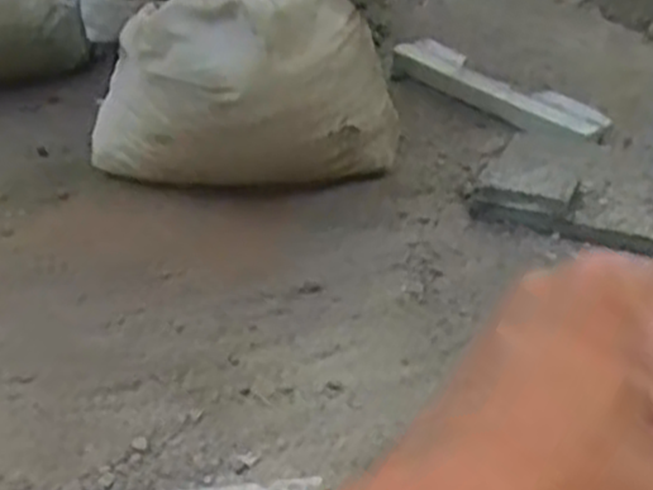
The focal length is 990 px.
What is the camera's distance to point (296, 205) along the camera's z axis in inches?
43.33

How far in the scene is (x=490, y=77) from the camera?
4.385ft

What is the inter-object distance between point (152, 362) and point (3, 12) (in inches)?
23.89

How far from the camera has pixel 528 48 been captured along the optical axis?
4.697 ft

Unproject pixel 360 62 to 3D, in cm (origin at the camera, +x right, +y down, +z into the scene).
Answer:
(3.6, -19.6, 106.4)

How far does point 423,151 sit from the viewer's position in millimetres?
1208

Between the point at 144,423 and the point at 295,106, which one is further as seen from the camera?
the point at 295,106

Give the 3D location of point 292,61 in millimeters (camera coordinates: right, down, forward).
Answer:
(-33, -180, 971)

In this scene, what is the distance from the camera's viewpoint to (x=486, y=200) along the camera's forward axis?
1.040m

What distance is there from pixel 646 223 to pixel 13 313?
0.642m

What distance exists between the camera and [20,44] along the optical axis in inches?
51.17

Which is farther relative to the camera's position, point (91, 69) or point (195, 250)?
point (91, 69)

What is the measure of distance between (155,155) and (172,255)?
0.402 feet

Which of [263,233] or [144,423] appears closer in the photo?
[144,423]

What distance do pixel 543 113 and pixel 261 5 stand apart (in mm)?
441

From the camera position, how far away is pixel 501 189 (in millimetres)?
1032

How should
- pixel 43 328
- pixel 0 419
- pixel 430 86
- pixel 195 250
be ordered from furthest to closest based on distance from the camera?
pixel 430 86, pixel 195 250, pixel 43 328, pixel 0 419

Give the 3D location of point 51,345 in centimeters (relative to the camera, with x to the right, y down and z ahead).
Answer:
(-26.0, 9.5, 93.2)

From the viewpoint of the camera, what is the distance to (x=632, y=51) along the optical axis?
139.2 cm

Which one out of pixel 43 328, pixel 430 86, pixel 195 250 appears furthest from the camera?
pixel 430 86

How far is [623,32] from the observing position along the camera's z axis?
1449 millimetres

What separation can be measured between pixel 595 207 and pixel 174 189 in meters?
0.479

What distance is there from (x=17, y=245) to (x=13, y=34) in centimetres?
36.0
